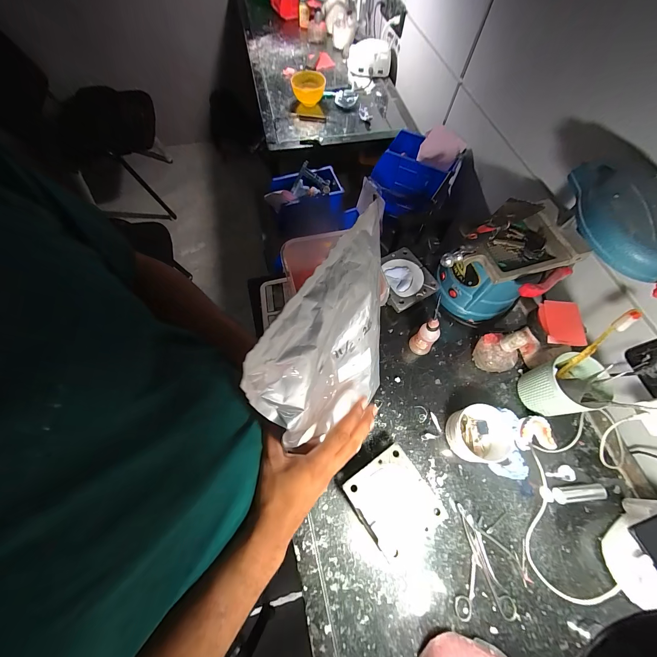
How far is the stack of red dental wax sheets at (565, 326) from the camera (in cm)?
48.9
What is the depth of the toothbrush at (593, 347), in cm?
48.5
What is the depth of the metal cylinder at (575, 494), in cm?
49.8
